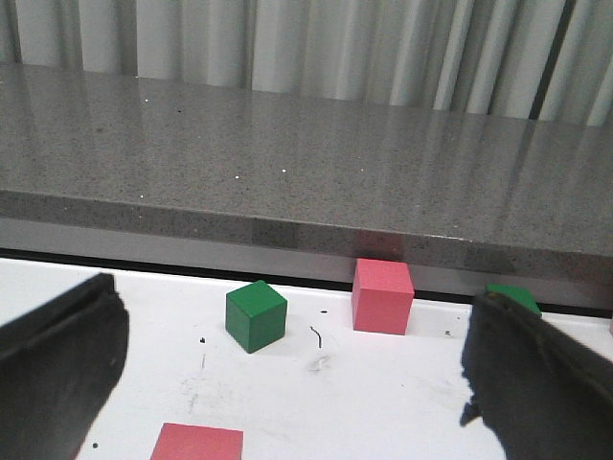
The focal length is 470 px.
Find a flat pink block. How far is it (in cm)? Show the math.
Position in the image: (196, 443)
Endpoints: (156, 441), (243, 441)
Size in the image = 243 - 156 = 87 px
Real size ~ 6.0 cm
Distance = focal length * real size / size in the image = 470 * 6.0 / 87 = 32.4 cm
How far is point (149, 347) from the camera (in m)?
0.49
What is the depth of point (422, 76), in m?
1.12
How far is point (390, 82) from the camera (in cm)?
111.8
